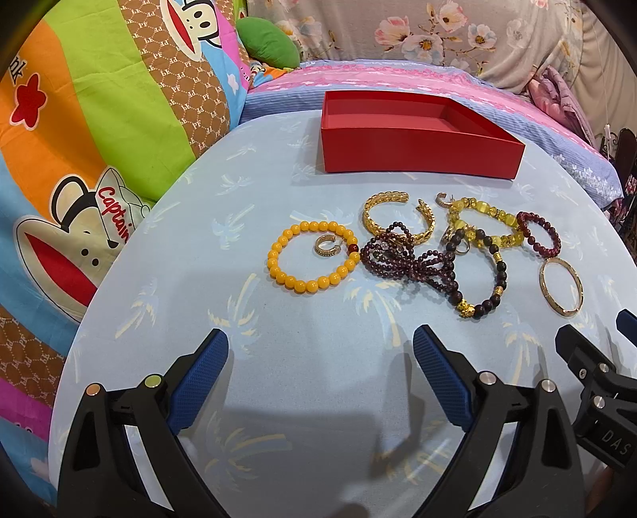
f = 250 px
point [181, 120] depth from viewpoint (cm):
29.5
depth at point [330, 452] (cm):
8.9
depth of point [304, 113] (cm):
43.3
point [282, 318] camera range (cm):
14.2
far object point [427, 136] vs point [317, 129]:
point [317, 129]
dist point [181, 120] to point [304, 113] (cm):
24.5
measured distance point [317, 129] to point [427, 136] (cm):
20.1
